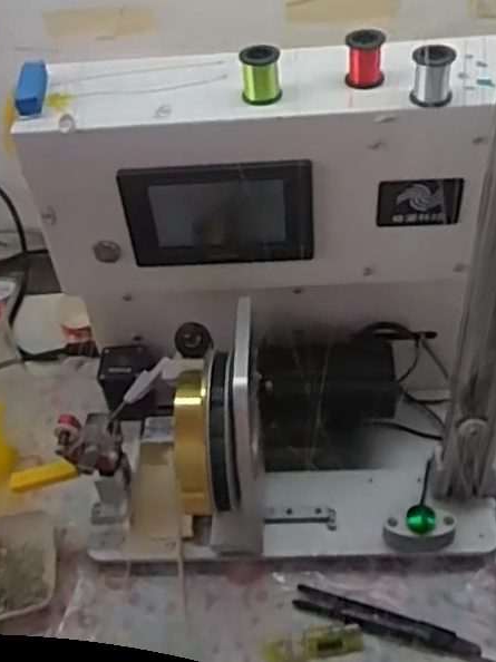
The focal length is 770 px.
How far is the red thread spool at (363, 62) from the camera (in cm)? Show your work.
Edge pixels: (365, 28), (365, 89)
Actual span: about 4.2 cm
Span in the image = 89 - 28 = 61 px
Depth = focal length * actual span / span in the image = 770 * 4.2 / 61 = 53.0 cm
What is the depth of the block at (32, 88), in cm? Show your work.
Edge pixels: (34, 61), (27, 116)
Actual span: about 4.0 cm
Span in the image = sqrt((34 - 27)^2 + (116 - 61)^2) = 55 px
Depth = focal length * actual span / span in the image = 770 * 4.0 / 55 = 56.0 cm
